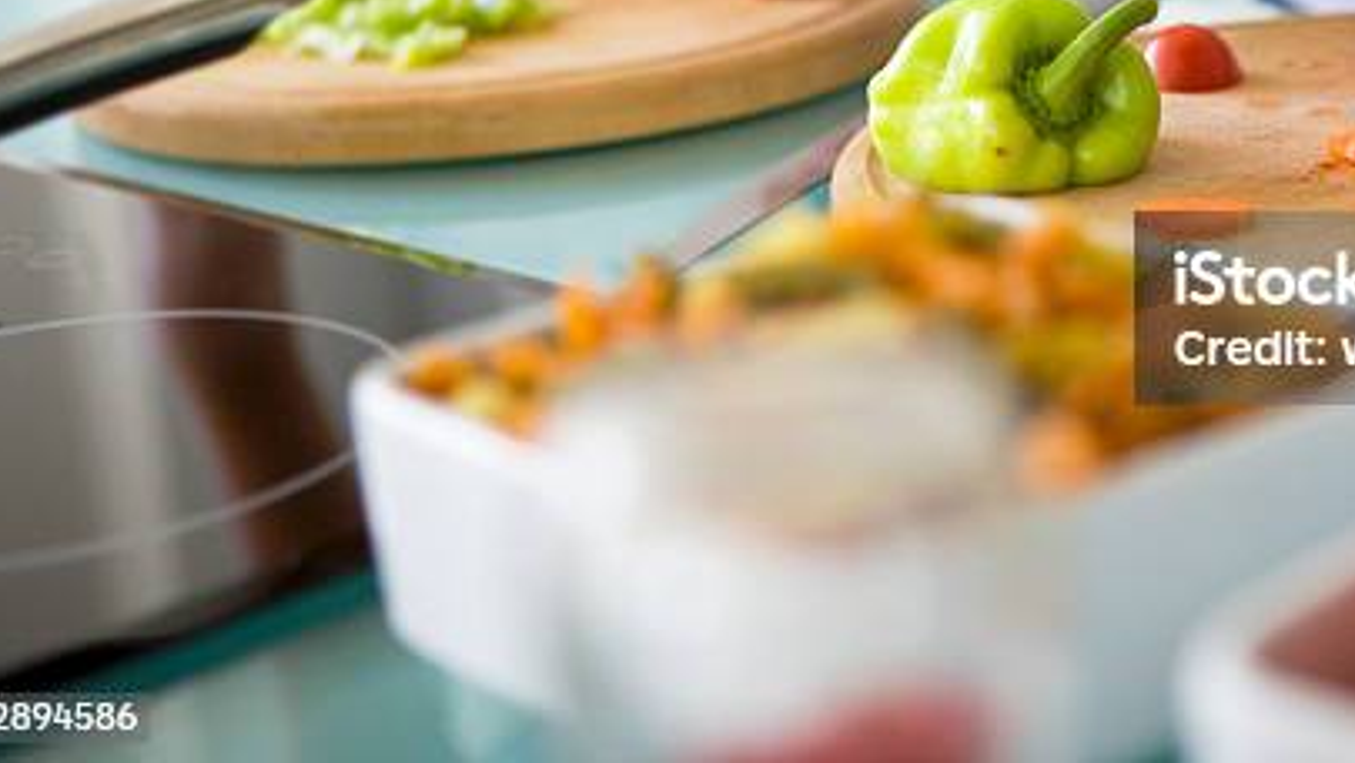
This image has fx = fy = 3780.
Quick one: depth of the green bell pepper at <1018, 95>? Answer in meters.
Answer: Maybe 1.196m.
